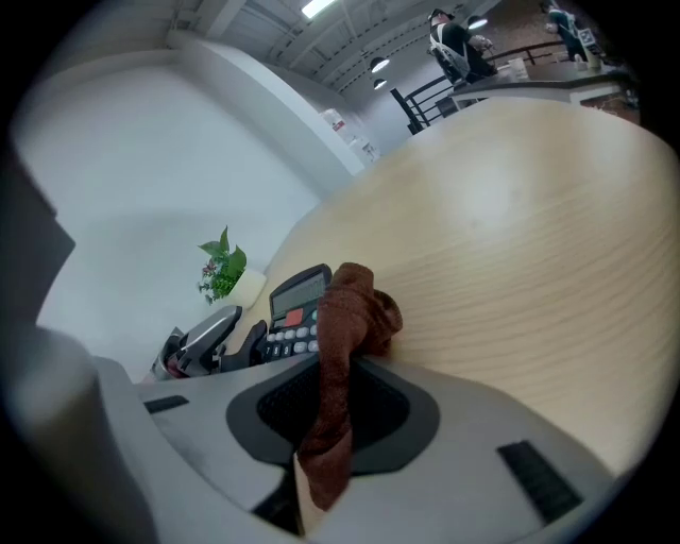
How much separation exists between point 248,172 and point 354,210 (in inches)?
29.75

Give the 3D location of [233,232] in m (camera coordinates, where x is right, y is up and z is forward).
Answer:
(-0.437, 0.158, 0.571)

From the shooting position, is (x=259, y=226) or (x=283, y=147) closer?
(x=259, y=226)

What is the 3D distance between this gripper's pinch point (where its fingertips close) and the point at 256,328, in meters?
0.124

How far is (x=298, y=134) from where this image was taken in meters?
0.878

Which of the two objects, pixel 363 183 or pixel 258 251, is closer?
pixel 363 183

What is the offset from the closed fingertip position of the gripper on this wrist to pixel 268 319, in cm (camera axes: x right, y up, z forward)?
(-13.6, -4.4, 18.8)

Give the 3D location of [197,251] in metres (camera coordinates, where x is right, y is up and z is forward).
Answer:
(-0.503, 0.068, 0.448)

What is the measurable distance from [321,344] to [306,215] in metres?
0.707

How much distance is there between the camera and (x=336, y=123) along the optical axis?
1331mm

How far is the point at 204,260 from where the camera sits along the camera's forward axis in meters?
0.460

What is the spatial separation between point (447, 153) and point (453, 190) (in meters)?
0.138

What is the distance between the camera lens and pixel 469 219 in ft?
0.395

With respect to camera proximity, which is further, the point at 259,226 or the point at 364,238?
the point at 259,226

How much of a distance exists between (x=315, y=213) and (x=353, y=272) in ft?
1.820

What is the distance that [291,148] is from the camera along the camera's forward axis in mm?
948

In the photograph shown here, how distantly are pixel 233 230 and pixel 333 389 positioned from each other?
0.697m

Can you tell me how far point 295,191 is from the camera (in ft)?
3.091

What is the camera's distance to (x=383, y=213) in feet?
0.779

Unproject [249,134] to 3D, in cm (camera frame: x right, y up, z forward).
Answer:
(-60.0, 89.8, 77.3)

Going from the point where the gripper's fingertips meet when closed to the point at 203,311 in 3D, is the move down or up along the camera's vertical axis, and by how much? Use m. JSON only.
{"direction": "down", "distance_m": 0.079}

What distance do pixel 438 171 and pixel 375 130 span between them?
518.6 centimetres

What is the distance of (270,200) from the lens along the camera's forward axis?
2.510 feet

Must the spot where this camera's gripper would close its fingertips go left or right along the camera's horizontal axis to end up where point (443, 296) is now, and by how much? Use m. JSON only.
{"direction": "right", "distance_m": 0.081}

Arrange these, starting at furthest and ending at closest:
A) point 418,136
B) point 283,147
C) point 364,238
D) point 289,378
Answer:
point 283,147 > point 418,136 > point 364,238 > point 289,378

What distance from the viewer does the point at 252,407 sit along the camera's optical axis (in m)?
0.040

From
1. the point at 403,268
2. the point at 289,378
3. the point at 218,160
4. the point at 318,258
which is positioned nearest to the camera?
the point at 289,378
